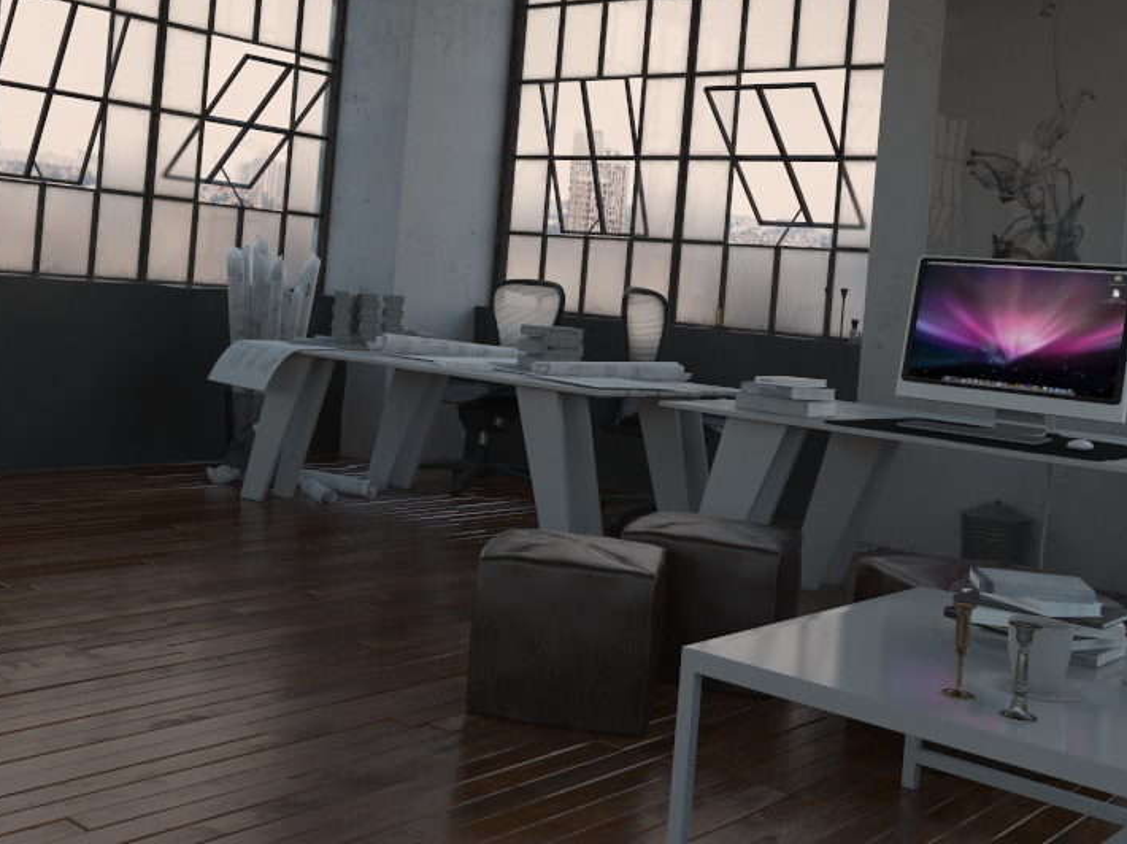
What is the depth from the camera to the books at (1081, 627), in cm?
267.9
